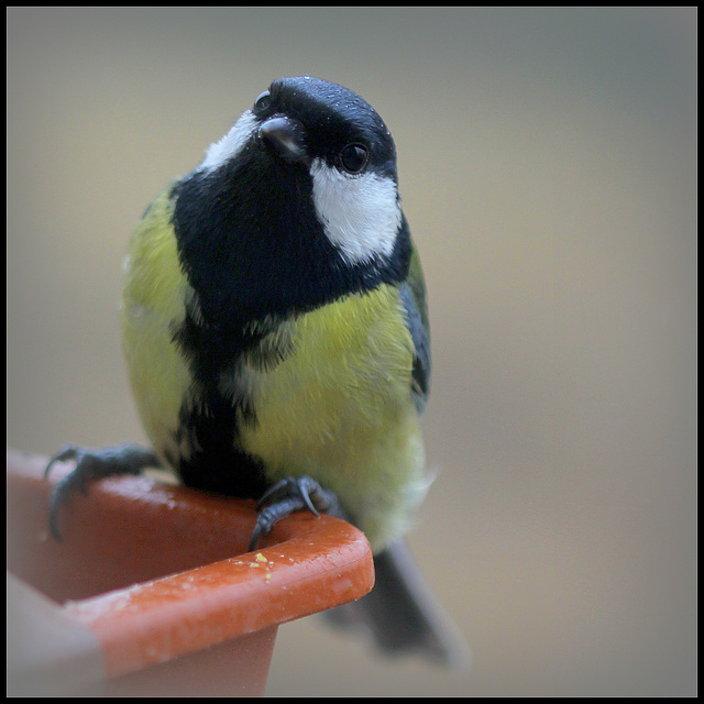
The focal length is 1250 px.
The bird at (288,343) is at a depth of 0.26 m.
